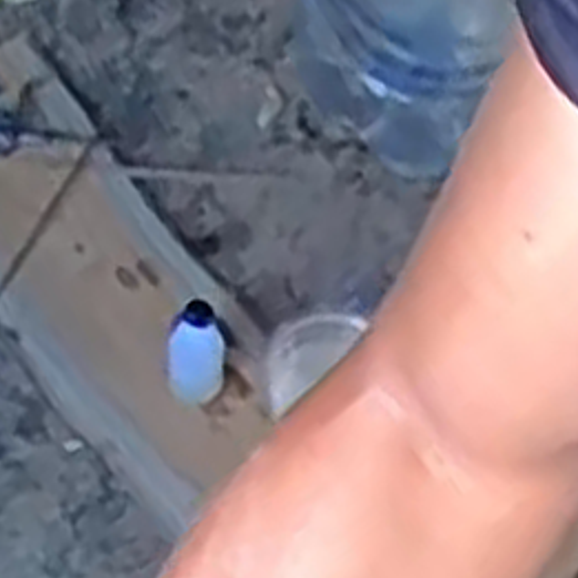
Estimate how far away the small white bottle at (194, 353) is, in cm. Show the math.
Edges: (202, 299), (193, 406)
Physical size: about 8.0 cm
Size in pixels = sqrt((202 - 193)^2 + (406 - 299)^2) = 107 px
Focal length: about 1710 px
Distance = focal length * physical size / size in pixels = 1710 * 8.0 / 107 = 127.9 cm
